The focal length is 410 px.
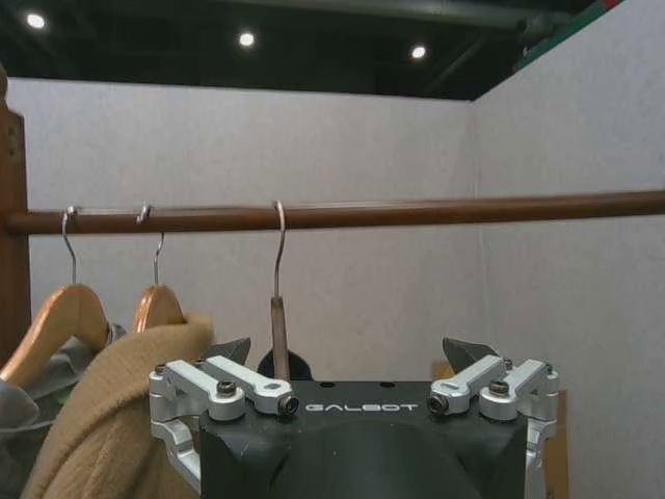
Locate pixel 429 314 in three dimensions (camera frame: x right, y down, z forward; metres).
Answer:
(0.357, 0.222, 1.454)

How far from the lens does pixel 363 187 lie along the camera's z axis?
1.416m

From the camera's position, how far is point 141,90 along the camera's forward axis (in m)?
1.216

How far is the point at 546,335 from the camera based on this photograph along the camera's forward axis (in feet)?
4.068

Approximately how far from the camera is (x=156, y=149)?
1.270 metres

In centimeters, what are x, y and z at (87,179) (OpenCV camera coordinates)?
(-73.4, -22.1, 122.4)

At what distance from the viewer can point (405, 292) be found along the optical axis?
4.719ft

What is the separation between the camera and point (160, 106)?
1.246 meters

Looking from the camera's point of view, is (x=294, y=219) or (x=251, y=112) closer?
(x=294, y=219)

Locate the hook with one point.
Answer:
(276,265)

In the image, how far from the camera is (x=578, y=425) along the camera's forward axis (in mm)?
1166

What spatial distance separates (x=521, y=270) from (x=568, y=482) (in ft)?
2.117

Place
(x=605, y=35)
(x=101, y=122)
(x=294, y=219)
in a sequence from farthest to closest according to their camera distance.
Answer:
(x=101, y=122) > (x=605, y=35) > (x=294, y=219)

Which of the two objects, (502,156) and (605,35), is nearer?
(605,35)

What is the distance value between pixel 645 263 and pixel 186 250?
4.105 feet

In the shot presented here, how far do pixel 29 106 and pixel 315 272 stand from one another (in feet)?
3.184

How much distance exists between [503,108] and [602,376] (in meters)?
0.877

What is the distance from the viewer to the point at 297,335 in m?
1.369
